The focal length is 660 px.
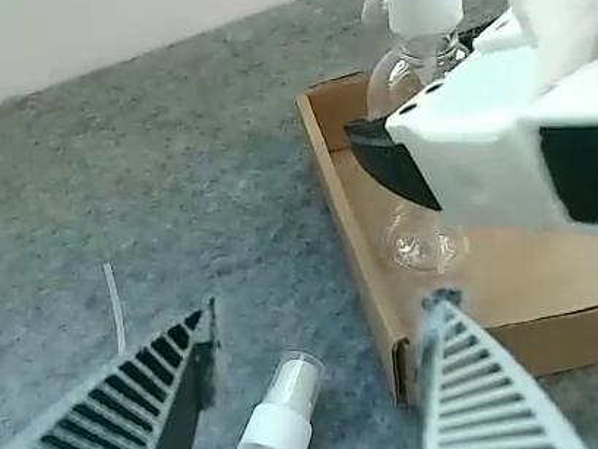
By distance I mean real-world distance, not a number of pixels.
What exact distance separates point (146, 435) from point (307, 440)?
142 mm

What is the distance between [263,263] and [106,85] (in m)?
0.20

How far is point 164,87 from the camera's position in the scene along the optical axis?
41.6 cm

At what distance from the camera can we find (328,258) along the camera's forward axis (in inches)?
11.81

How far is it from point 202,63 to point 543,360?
0.28 meters

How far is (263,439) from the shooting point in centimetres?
22.2

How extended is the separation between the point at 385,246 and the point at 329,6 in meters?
0.22

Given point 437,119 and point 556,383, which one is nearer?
point 437,119

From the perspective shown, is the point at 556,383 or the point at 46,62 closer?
the point at 556,383

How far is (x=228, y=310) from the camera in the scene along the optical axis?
0.29 metres

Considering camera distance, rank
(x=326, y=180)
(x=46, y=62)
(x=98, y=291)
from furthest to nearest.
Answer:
(x=46, y=62), (x=98, y=291), (x=326, y=180)

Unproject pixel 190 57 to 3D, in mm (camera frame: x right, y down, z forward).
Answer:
(-72, -111, 436)

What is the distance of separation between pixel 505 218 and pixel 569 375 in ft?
0.34

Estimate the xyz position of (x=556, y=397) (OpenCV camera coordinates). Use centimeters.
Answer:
(8.9, 6.0, 24.2)

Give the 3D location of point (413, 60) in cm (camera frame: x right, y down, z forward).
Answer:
(3.7, -5.4, 22.3)

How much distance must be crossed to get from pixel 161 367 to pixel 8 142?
335 millimetres

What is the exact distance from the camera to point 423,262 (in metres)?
0.29

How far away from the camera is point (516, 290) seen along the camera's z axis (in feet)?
0.89

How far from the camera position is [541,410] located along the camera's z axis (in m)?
0.10

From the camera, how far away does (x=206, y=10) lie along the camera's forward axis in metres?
0.46

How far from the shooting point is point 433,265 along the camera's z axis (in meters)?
0.29

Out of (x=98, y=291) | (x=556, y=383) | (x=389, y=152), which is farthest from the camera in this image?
(x=98, y=291)

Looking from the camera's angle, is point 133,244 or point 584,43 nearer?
point 584,43
